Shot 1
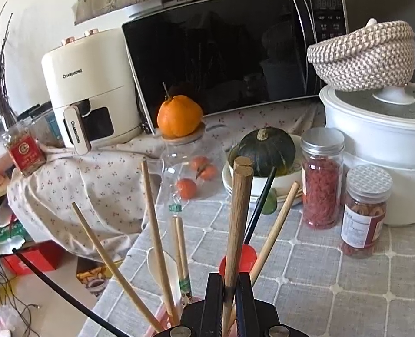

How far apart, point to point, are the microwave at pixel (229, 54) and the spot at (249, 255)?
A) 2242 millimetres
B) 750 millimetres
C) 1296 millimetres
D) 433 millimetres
D
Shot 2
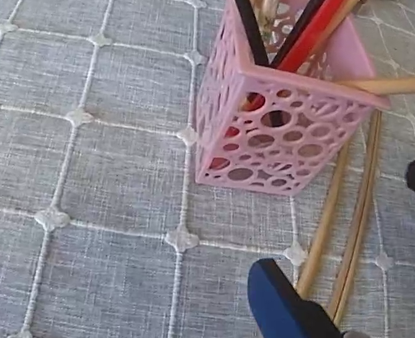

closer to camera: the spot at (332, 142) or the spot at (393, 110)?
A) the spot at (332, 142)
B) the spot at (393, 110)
A
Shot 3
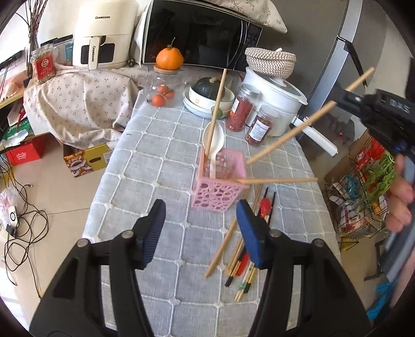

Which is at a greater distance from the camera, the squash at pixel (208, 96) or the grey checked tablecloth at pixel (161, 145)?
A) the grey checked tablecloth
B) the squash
B
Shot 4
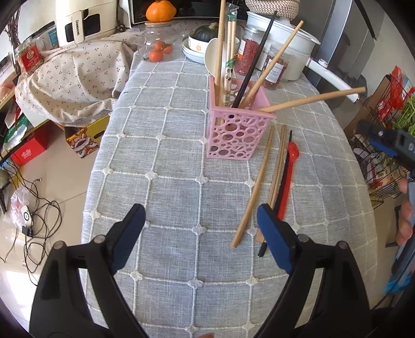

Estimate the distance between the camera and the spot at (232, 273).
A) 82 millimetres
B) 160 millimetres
B
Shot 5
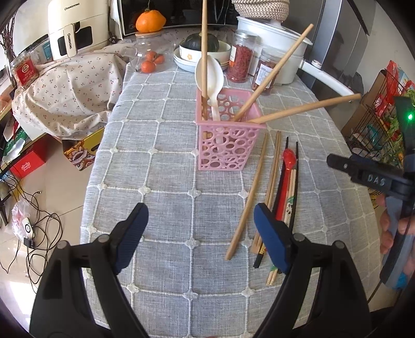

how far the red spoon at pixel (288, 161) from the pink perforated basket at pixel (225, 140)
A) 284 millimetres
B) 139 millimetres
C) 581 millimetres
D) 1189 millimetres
B
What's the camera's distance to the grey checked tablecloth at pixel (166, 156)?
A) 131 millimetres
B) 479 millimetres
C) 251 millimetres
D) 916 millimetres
C
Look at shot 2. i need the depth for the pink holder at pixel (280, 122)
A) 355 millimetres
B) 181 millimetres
B
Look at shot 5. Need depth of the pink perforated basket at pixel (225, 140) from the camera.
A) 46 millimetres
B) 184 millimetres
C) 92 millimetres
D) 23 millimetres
B
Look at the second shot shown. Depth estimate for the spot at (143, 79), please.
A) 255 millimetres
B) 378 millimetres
A
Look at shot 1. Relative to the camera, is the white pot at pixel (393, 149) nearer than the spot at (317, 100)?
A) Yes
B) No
A
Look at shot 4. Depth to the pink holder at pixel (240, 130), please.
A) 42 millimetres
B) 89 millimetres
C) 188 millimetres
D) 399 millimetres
C
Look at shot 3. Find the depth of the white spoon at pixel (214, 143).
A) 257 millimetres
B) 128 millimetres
A
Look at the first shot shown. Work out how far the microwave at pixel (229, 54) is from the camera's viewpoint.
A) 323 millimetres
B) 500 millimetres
B
